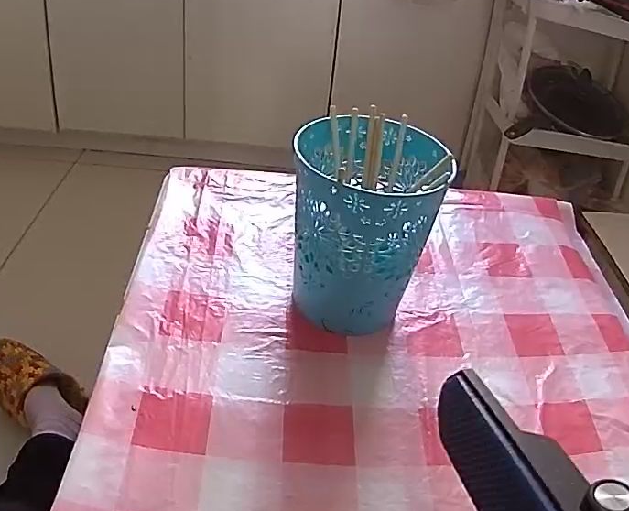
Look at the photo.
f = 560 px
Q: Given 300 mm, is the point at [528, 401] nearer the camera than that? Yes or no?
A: No
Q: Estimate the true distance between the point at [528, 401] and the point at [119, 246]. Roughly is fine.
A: ~978 mm
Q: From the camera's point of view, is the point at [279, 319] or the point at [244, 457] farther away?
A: My answer is the point at [279, 319].
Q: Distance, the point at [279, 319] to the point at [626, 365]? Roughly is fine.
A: Roughly 351 mm.
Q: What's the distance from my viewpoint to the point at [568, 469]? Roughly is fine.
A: Estimated at 85 mm.
